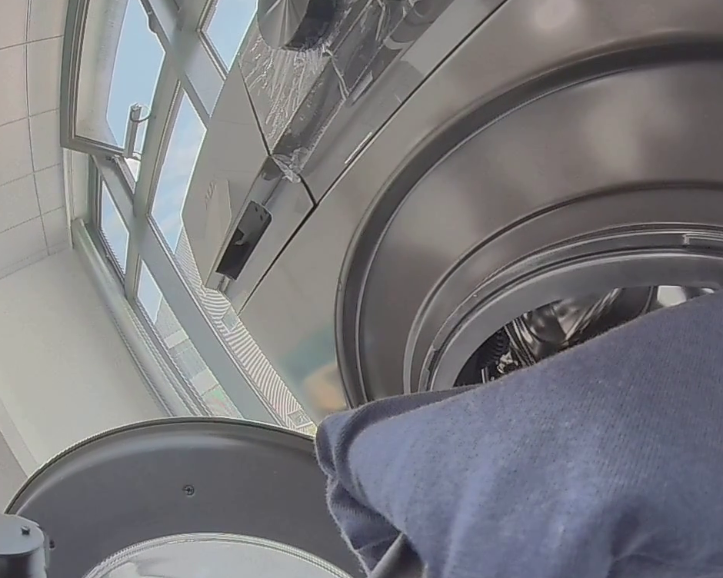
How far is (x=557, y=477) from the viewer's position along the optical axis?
2.23 inches

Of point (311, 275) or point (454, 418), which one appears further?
point (311, 275)

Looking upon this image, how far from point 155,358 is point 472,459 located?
4163mm

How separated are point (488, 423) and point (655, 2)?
0.14 m

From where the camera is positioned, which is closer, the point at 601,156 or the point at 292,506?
the point at 601,156

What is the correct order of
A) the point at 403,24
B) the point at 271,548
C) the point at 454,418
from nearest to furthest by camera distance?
1. the point at 454,418
2. the point at 403,24
3. the point at 271,548

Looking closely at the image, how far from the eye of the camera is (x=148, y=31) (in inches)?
63.41

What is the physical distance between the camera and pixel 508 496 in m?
0.06

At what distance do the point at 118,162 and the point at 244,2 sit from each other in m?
1.91

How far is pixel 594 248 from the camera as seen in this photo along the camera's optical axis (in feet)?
0.47

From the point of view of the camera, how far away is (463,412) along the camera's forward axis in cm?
7.8

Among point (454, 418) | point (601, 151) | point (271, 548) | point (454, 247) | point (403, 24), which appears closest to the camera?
point (454, 418)

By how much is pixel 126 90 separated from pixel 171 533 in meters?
2.49

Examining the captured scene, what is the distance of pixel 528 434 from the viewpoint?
65 mm

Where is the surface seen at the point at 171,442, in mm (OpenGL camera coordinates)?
(-145, -111, -282)

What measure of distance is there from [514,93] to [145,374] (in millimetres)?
4227

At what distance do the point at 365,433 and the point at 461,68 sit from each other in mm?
138

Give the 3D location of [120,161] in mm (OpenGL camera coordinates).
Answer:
(-1764, 905, -2705)

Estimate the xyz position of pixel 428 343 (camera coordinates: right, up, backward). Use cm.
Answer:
(4.0, -3.3, -23.7)

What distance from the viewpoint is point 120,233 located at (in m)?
3.25

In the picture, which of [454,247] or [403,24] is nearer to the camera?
[403,24]

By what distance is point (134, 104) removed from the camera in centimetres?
199.9

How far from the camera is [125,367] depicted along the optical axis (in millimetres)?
3662
